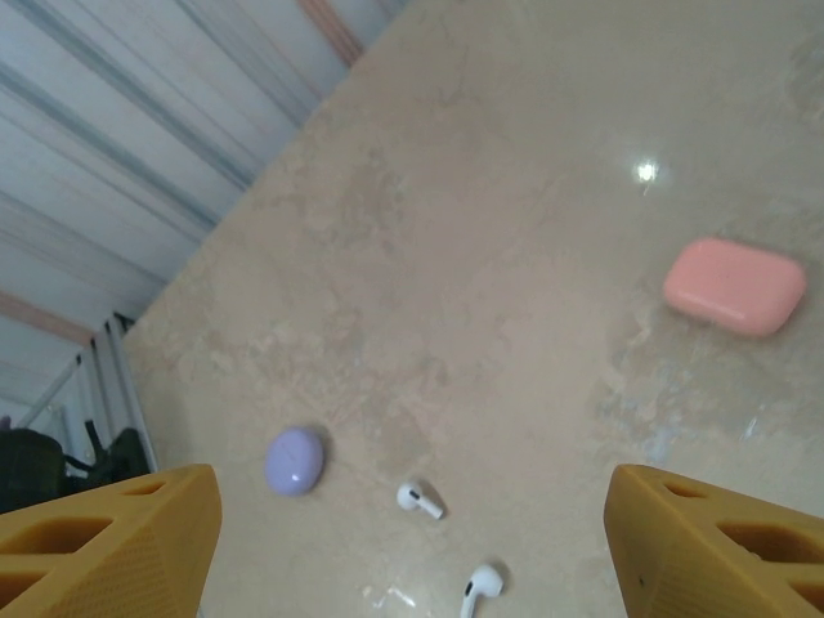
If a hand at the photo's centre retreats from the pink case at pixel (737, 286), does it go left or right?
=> left
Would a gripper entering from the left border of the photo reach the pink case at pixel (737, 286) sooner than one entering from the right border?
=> no
